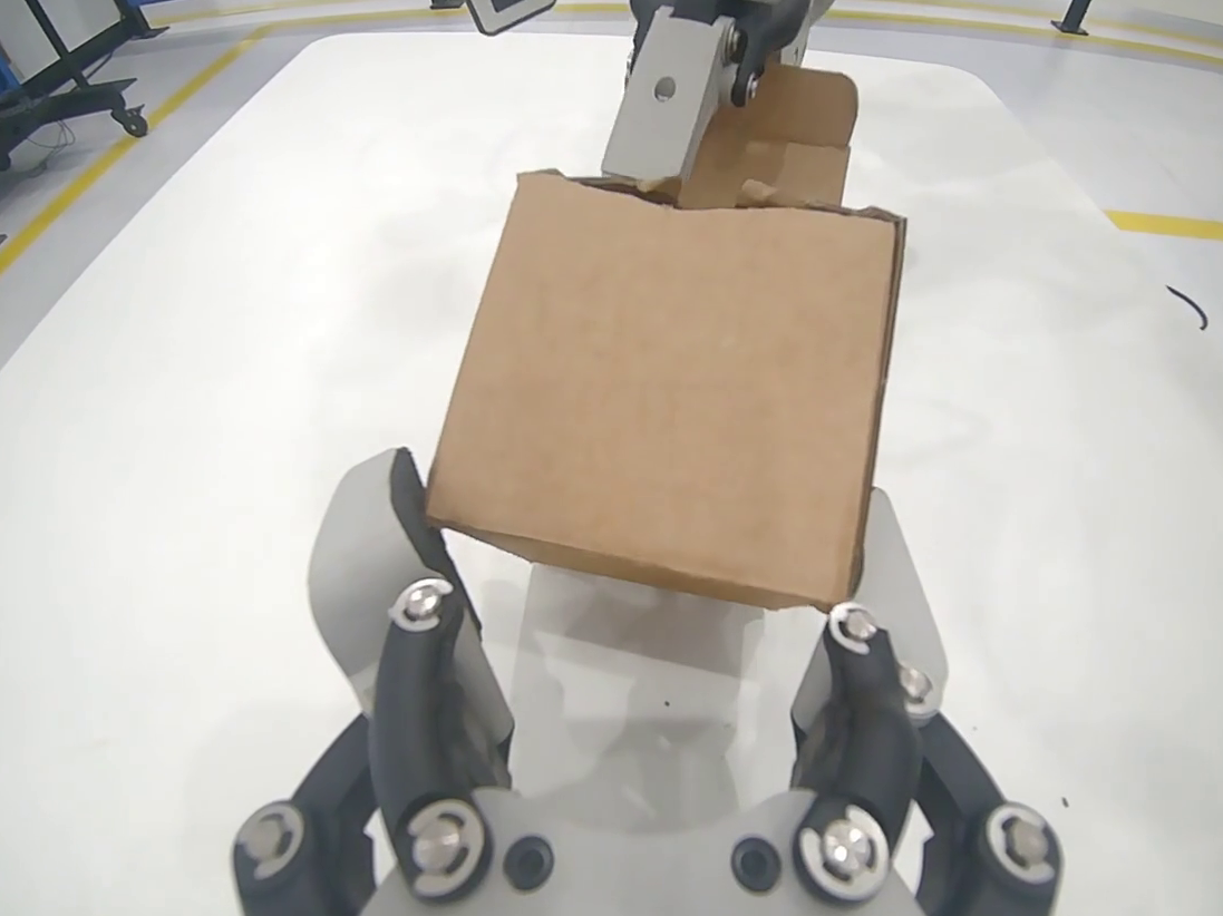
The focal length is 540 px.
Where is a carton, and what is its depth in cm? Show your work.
Position in the image: (670, 381)
Endpoints: (486, 284), (888, 357)
Apparent span = √((888 − 486)² + (357 − 284)²) = 409 px
Actual span ≈ 8.4 cm
Depth = focal length × actual span / apparent span = 540 × 8.4 / 409 = 11.1 cm
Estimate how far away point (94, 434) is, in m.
0.199
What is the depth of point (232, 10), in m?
2.311
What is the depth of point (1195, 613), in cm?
17.3
